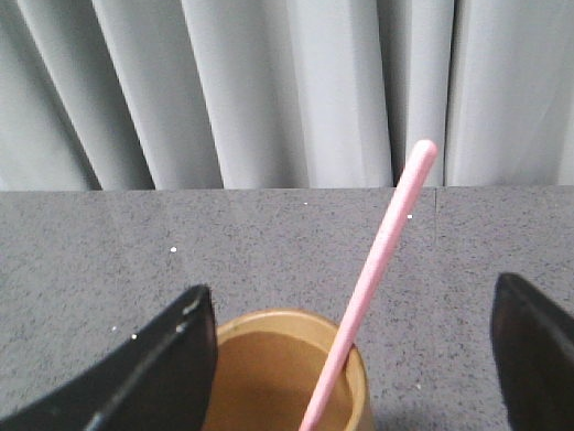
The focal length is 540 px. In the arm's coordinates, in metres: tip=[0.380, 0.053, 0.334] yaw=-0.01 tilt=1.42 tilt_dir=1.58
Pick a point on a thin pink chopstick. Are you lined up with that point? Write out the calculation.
Thin pink chopstick: pixel (420, 162)
Spot straight below the gripper: below the image
Error right in the image ≈ 0.020 m
Error up in the image ≈ 0.088 m
Image right, in the arm's axes = (cos(yaw), sin(yaw)) = (cos(-0.01), sin(-0.01)) = (1.000, -0.010)
Image up, in the arm's axes = (-sin(yaw), cos(yaw)) = (0.010, 1.000)
Move = error right × image right + error up × image up = 0.020 × (1.000, -0.010) + 0.088 × (0.010, 1.000) = (0.021, 0.088) m
Goal = tip + move = (0.380, 0.053) + (0.021, 0.088) = (0.401, 0.141) m
Length of the move = √(0.021² + 0.088²) = 0.090 m
Lined up (within 0.02 m)? 0.090 ≥ 0.02, so no
